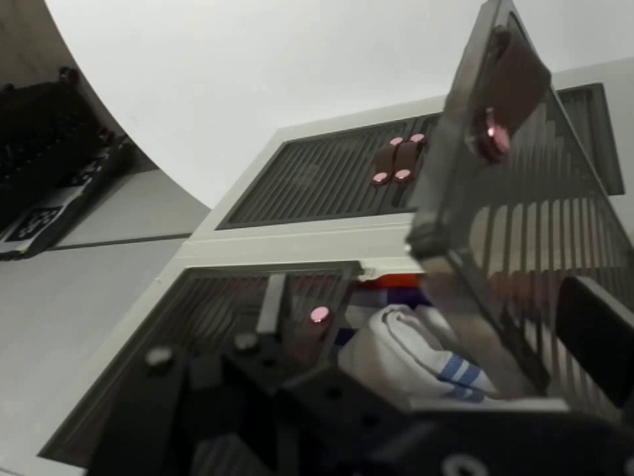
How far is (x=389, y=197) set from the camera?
470 mm

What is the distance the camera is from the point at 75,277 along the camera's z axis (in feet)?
4.483

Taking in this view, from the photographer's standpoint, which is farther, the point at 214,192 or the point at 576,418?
the point at 214,192

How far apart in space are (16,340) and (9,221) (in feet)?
2.025

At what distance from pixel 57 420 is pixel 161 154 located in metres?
0.568

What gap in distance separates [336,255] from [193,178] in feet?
1.729

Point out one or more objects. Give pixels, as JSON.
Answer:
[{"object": "brown strap handle", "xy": [516, 86]}, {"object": "shiny pinkish stud", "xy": [496, 140]}, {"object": "rolled white cloth", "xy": [397, 350]}]

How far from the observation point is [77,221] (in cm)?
171.4

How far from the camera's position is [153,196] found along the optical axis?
163.7 centimetres

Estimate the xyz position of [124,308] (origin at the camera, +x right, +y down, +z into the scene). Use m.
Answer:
(-0.445, 0.163, 1.135)

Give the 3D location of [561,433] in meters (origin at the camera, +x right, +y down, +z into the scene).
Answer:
(0.046, 0.036, 0.089)

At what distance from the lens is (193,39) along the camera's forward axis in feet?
2.275

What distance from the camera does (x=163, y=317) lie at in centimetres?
46.8

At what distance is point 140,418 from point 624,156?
1.335 ft

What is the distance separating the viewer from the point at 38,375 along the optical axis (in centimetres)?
105.1

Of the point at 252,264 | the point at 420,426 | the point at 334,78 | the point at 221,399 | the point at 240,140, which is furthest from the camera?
the point at 240,140

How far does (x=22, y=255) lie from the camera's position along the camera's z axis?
1592mm

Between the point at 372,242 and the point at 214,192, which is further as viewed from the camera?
the point at 214,192
